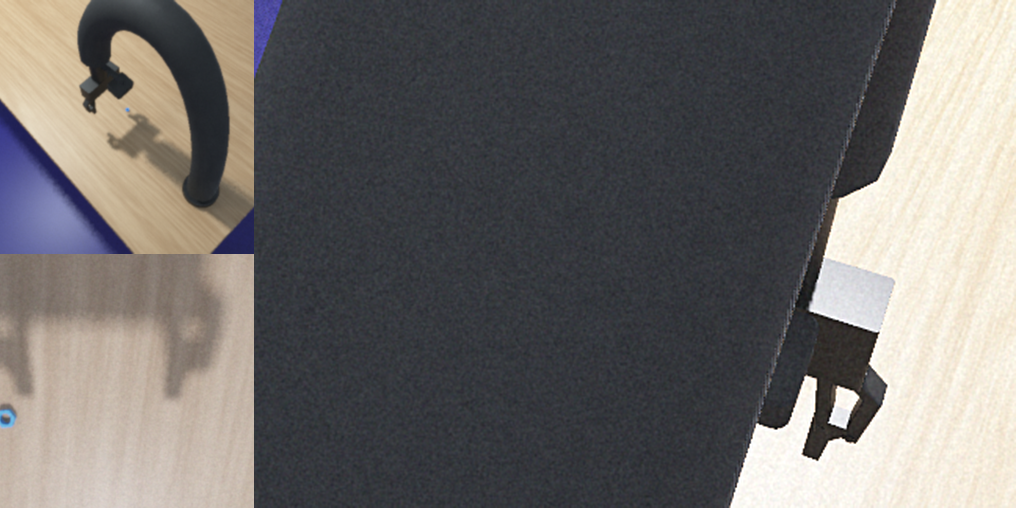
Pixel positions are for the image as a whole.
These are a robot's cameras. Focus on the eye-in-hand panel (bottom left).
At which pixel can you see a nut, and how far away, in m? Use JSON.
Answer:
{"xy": [2, 422], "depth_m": 0.179}

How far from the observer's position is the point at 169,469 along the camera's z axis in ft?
0.63

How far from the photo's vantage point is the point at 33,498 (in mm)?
186

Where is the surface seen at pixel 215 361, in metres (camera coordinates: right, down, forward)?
(0.048, -0.009, 0.188)

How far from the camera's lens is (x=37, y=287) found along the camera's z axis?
0.18m

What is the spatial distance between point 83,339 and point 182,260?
6.4cm

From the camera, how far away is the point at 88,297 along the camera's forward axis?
0.18 meters

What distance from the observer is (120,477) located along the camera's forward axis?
0.621 ft

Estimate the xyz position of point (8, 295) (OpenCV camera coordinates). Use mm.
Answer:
(-63, -44, 177)

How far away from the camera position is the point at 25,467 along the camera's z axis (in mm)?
184

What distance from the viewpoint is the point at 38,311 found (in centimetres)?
17.8

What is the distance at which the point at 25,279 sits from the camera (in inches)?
6.96
